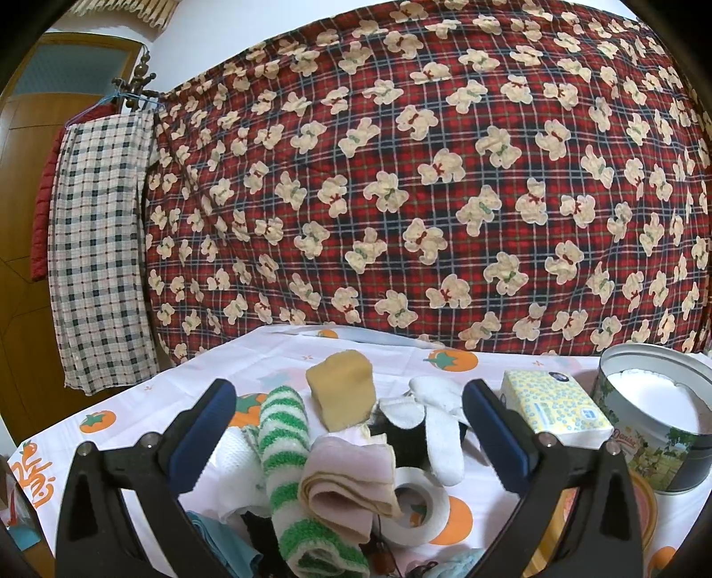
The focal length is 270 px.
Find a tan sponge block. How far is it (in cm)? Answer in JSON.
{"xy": [341, 387], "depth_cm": 24.5}
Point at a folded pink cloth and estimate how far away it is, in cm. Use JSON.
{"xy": [347, 485], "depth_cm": 10.5}
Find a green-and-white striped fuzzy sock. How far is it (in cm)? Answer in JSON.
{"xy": [285, 463], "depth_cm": 13.8}
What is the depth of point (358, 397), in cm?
25.2
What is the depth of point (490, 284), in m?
0.402
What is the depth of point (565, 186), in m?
0.306
